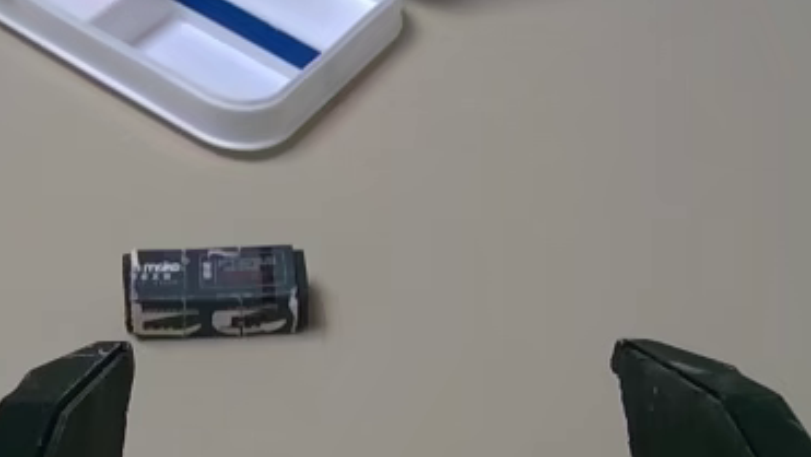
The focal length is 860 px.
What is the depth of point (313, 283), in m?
0.215
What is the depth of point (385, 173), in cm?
23.7
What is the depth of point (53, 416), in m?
0.096
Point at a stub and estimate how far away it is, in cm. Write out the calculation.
Position in the image: (193, 291)
Opposite edges: (126, 295), (307, 289)
Span in the image = √((307 - 126)² + (295 - 289)²) = 181 px
Actual span ≈ 4.1 cm
Depth = focal length · actual span / span in the image = 860 · 4.1 / 181 = 19.5 cm
